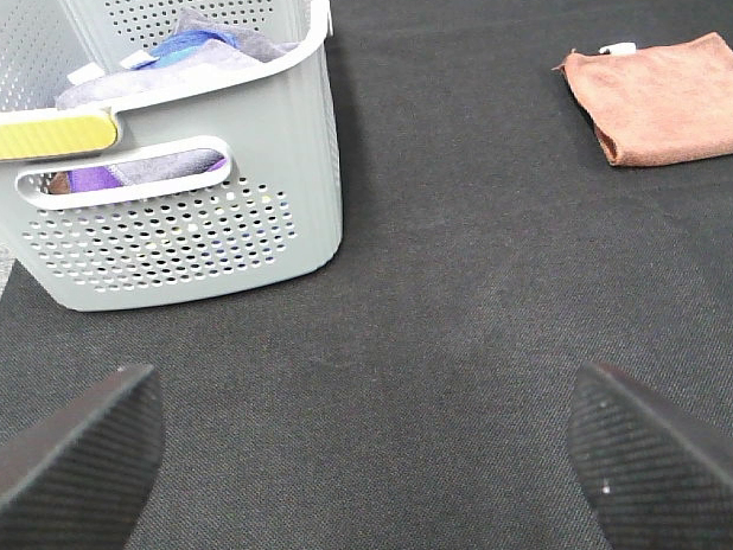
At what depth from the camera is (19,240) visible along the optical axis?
1.212 feet

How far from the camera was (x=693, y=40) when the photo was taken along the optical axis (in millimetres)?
589

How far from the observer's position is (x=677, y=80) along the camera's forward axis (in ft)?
1.753

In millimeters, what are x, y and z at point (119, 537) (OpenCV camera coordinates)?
(-41, 43, 99)

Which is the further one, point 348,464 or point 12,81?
point 12,81

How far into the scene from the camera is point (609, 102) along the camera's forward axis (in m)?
0.522

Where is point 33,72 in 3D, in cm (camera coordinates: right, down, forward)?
(-27.4, -16.7, 48.0)

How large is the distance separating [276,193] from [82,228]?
12.1 centimetres

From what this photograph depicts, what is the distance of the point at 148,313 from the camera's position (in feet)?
1.460

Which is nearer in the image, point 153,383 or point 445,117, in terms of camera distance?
point 153,383

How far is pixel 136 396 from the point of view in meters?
0.103

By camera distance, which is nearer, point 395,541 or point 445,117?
point 395,541

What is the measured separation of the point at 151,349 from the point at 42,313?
10.0 centimetres

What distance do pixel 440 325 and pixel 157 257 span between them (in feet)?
0.655

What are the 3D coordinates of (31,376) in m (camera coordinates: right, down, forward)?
(-0.236, 0.071, 0.420)

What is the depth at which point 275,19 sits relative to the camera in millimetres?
585

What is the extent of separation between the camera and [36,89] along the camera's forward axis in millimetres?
483

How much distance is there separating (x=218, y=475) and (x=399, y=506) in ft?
0.363

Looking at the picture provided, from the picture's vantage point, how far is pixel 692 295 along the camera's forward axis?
16.15 inches

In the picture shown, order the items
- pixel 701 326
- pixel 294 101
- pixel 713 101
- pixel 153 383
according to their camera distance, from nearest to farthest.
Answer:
pixel 153 383 < pixel 294 101 < pixel 701 326 < pixel 713 101

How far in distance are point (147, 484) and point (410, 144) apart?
464mm

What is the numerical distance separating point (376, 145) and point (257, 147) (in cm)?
22.4

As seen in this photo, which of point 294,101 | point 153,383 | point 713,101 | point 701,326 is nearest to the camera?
point 153,383
